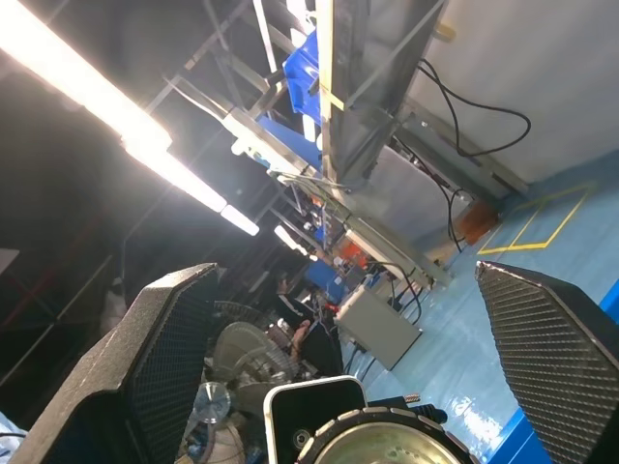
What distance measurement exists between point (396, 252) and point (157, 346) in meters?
0.97

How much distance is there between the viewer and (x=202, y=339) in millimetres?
92

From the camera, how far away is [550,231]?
0.74 meters

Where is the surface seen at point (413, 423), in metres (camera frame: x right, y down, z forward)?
(0.033, 0.057, 0.112)

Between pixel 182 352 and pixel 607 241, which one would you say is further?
pixel 607 241

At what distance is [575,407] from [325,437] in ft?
0.23

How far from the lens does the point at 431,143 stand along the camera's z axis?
1.08 metres

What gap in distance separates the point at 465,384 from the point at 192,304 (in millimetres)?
624

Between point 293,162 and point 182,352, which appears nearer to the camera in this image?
point 182,352

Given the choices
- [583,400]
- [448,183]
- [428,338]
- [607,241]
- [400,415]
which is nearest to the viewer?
[583,400]

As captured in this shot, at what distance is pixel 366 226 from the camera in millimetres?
998

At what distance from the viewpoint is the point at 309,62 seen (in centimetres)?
67.9

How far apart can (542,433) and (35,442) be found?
0.303 feet

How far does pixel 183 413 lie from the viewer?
8.0 cm

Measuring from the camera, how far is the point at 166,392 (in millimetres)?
71

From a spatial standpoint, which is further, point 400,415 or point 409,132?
point 409,132

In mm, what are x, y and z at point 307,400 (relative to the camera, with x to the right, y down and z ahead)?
(2, 71, 161)

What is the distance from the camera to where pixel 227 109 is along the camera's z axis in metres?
1.03

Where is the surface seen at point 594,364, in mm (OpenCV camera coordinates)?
(51, 23, 65)

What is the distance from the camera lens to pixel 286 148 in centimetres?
100.8

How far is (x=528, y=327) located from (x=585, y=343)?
0.054ft

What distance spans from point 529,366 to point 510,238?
3.054 ft

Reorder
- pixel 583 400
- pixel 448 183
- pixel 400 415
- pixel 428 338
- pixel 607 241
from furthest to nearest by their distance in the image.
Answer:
pixel 448 183 → pixel 428 338 → pixel 607 241 → pixel 400 415 → pixel 583 400
